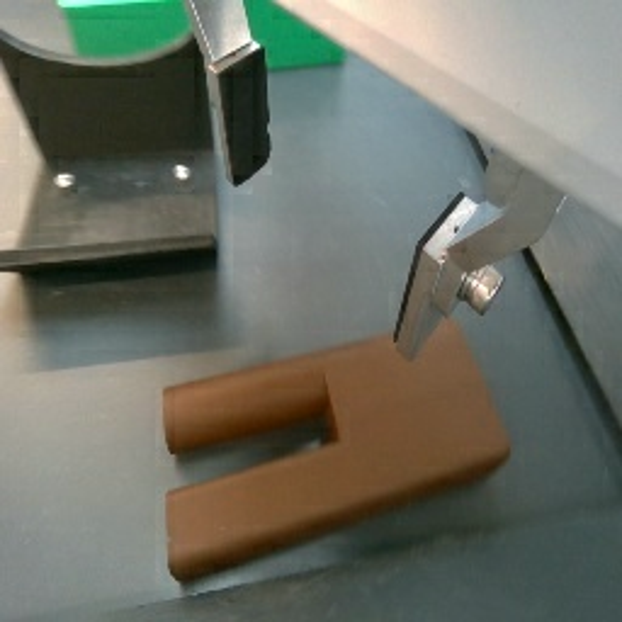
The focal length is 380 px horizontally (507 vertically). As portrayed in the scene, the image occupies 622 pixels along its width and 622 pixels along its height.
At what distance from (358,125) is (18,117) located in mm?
270

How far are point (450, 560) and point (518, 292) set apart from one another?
0.482 feet

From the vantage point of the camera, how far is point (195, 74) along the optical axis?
0.244 m

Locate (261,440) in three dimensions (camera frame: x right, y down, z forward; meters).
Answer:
(-0.021, 0.049, 0.190)

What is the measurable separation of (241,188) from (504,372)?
19.3 cm

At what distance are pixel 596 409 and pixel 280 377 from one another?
0.177 metres

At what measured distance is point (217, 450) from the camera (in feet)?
0.611

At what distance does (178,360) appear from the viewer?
207 mm

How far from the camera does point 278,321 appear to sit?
223mm

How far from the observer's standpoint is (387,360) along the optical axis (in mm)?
187

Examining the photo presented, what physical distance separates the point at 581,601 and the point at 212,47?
20.1cm

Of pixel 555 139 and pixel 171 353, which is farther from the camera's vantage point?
pixel 171 353

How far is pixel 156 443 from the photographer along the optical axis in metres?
0.186

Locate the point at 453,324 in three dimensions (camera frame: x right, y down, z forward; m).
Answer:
(0.079, 0.005, 0.199)

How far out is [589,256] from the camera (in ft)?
0.737

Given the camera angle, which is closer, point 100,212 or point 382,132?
point 100,212

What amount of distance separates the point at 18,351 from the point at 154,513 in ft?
0.351

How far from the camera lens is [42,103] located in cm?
23.9

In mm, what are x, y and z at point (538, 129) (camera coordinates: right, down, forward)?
(39, -22, 62)

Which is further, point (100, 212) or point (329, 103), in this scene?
point (329, 103)

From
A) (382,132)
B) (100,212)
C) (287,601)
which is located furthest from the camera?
(382,132)

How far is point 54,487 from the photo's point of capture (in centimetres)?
17.4

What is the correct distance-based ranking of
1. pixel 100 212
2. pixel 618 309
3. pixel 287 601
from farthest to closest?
pixel 100 212 → pixel 618 309 → pixel 287 601
